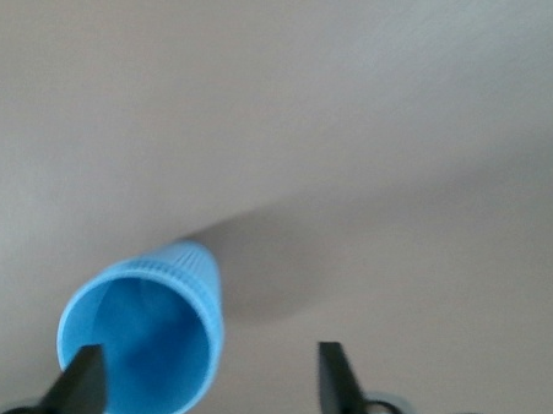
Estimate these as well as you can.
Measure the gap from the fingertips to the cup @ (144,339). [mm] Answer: 168
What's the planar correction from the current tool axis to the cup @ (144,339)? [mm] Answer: 54 to the left; 59 down
